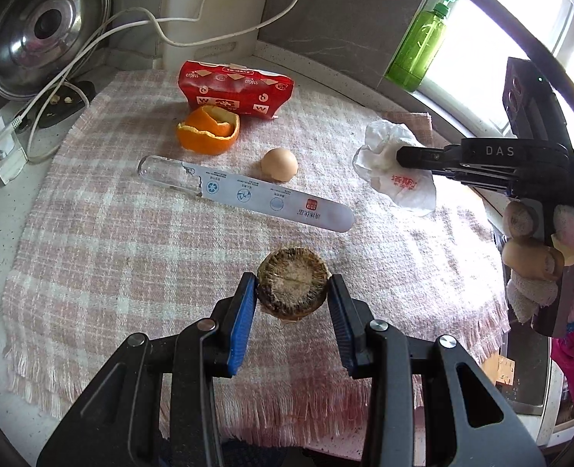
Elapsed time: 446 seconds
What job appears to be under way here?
Picking up scraps and litter from a cloth
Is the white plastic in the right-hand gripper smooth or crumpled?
It is crumpled.
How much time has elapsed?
446 seconds
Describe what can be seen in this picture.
Two black grippers hold items over a fringed checked cloth on which a red crumpled item, a piece of orange peel, a brown egg-like object and a long clear plastic item are lying.
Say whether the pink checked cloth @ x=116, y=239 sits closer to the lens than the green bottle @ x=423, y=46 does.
Yes
